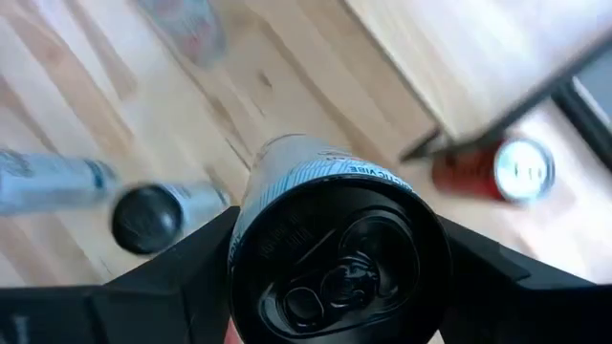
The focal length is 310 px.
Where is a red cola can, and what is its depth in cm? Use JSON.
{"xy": [502, 171], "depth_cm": 26.5}
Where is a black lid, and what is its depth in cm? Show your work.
Position in the image: (147, 214)
Opposite edges: (112, 219), (182, 219)
Span in the image = 182 - 112 = 70 px
True span ≈ 5.0 cm
Depth = focal length · true span / span in the image = 310 · 5.0 / 70 = 22.1 cm
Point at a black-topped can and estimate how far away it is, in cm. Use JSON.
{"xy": [338, 264], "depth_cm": 7.3}
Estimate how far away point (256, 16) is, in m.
0.394
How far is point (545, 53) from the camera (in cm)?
24.5
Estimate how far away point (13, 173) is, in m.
0.239
